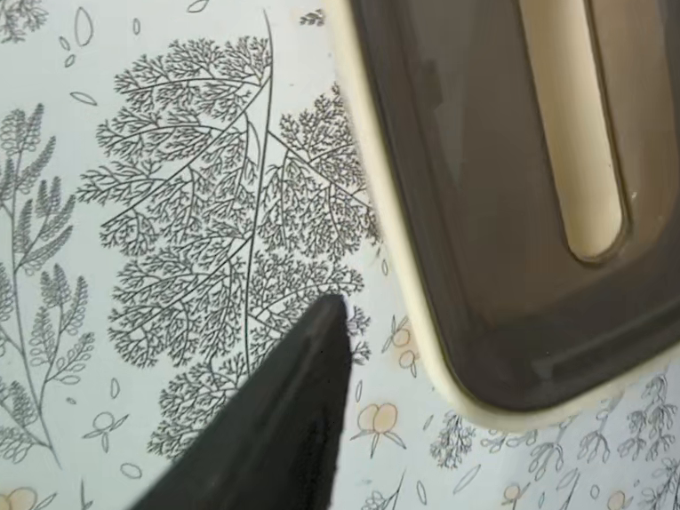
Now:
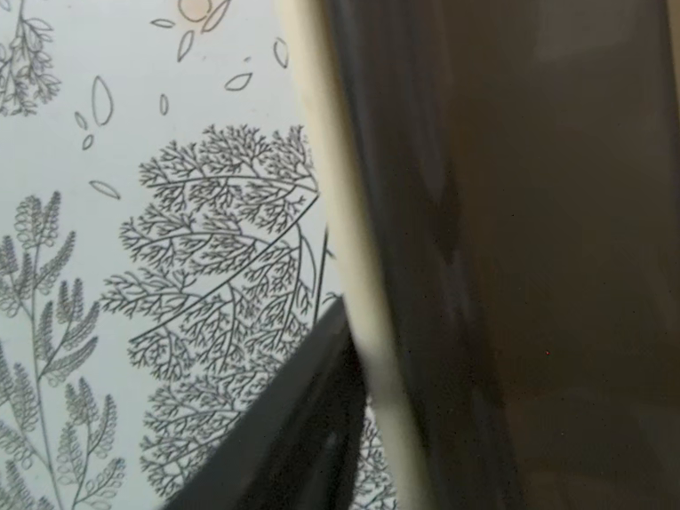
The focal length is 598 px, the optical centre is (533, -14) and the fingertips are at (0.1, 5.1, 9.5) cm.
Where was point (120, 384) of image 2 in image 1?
[92, 265]
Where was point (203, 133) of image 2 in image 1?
[168, 47]
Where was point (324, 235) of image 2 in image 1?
[266, 117]
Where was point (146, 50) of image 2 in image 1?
out of view
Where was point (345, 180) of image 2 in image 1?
[349, 35]
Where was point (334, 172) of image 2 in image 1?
[342, 29]
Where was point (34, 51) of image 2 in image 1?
out of view
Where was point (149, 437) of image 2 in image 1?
[117, 309]
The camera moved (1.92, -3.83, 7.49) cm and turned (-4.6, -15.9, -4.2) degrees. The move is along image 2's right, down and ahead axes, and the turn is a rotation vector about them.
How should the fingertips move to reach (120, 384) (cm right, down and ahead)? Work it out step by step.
Match in image 1: (92, 265)
Lens distortion: small
Without the rotation = (92, 265) rotated by (4.6, 15.9, 4.2) degrees = (304, 152)
Parallax in y = 152 - 384 = -232 px
Pixels from centre = 152 - (-14) = 166 px
Depth = (focal length * move down - pixels from centre * move ahead) / parallax = (598 * (-3.83) - 166 * 7.49) / (-232) = (-2290.34 - 1243.34) / (-232) = -3533.68 / (-232) = 15.2 cm
Right of the camera: about -10.6 cm
Down from the camera: about 9.5 cm
Offset = (right, down, depth) - fingertips = (-10.6, 9.5, 15.2) - (0.1, 5.1, 9.5) = (-10.7, 4.4, 5.7) cm
If I closed now, would that point be between the fingertips? no
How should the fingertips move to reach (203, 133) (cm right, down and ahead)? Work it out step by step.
Match in image 1: (168, 47)
Lens distortion: small
Without the rotation = (168, 47) rotated by (4.6, 15.9, 4.2) degrees = (367, -24)
Parallax in x = 367 - 203 = 164 px
Pixels from centre = 367 - 533 = -166 px
Depth = (focal length * move right - pixels from centre * move ahead) / parallax = (598 * 1.92 - (-166) * 7.49) / 164 = (1148.16 - (-1243.34)) / 164 = 2391.5 / 164 = 14.6 cm
Right of the camera: about -8.1 cm
Down from the camera: about 3.4 cm
Offset = (right, down, depth) - fingertips = (-8.1, 3.4, 14.6) - (0.1, 5.1, 9.5) = (-8.2, -1.7, 5.1) cm
If I closed now, would that point be between the fingertips? no
